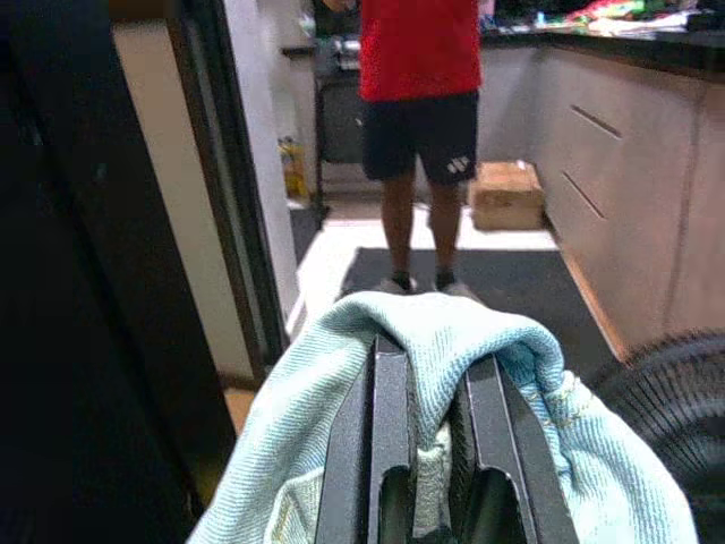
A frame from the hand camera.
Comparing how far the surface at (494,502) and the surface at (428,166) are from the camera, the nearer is the surface at (494,502).
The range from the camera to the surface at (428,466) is 0.083 meters.
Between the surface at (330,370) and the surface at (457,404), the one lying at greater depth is the surface at (330,370).
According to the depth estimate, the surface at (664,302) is 1.032 meters from the camera.
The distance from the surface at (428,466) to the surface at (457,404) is 0.014 meters.
